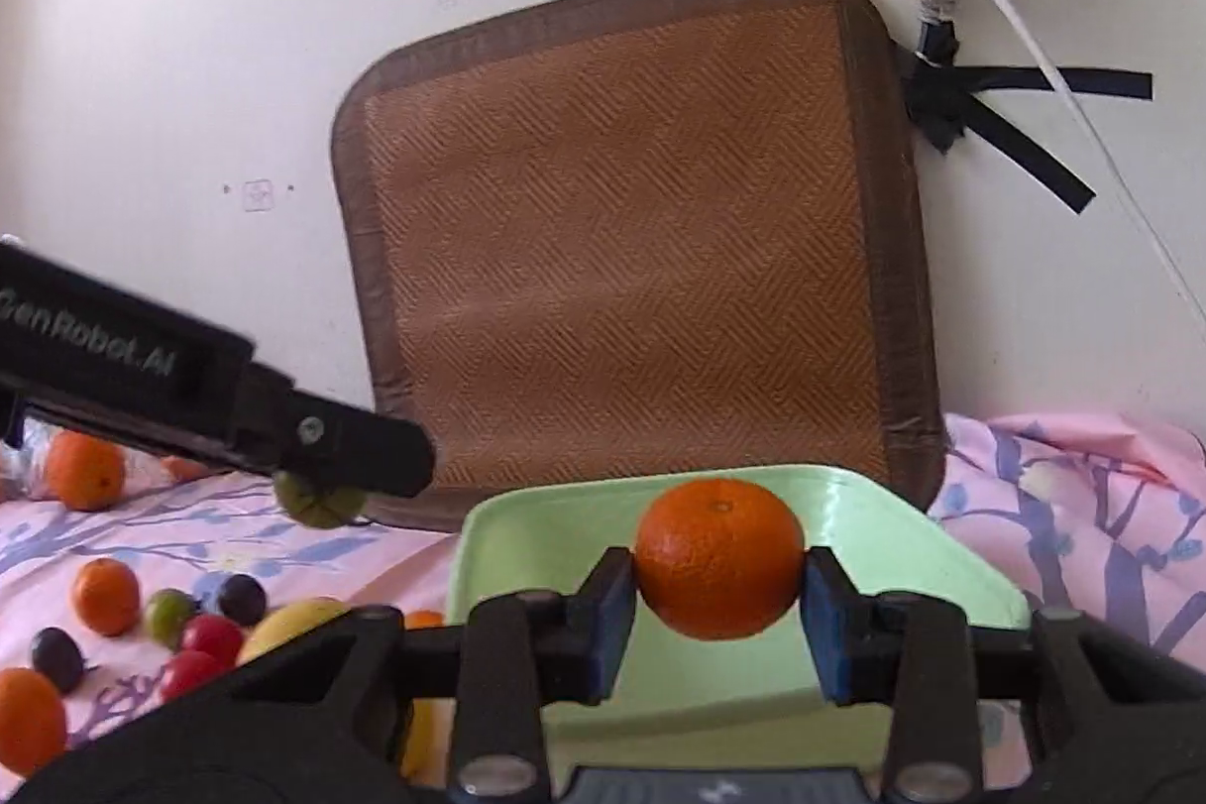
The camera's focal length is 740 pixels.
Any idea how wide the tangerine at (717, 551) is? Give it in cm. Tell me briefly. About 3.0cm, judging by the image.
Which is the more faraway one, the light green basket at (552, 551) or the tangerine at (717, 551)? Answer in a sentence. The light green basket is further.
